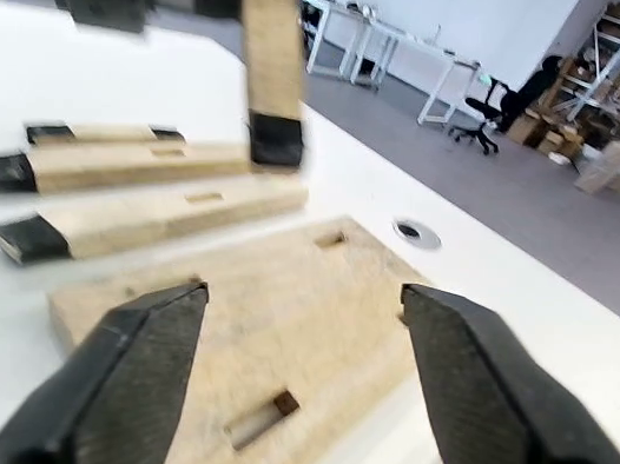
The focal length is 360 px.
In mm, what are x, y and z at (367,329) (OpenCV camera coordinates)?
(36, 61, 217)

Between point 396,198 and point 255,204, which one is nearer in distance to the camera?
point 255,204

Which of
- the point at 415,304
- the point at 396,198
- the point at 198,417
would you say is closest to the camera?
the point at 415,304

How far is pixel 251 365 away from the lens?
0.17 m

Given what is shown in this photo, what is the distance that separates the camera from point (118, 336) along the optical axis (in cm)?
6.5

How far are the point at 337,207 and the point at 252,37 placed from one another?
235mm

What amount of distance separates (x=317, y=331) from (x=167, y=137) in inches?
10.09

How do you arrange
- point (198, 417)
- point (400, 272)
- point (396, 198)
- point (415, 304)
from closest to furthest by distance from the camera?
point (415, 304), point (198, 417), point (400, 272), point (396, 198)

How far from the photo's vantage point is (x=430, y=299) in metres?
0.08

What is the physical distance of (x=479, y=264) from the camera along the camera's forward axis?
15.17 inches

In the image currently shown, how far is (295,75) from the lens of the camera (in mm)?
167

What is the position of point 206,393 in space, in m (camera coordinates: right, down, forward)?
(-0.046, 0.073, 0.154)

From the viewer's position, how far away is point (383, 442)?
0.600 feet

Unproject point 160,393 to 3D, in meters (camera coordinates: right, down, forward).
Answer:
(-0.031, 0.034, 0.071)

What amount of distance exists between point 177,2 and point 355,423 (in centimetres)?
20.9

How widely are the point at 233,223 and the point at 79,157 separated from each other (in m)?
0.12

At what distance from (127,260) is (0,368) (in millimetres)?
91

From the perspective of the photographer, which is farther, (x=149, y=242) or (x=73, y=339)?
(x=149, y=242)

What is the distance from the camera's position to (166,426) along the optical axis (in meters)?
0.07

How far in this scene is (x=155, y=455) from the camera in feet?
0.22

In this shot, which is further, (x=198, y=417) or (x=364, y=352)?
(x=364, y=352)

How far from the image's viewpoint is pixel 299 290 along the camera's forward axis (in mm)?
229

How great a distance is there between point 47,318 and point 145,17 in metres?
0.15
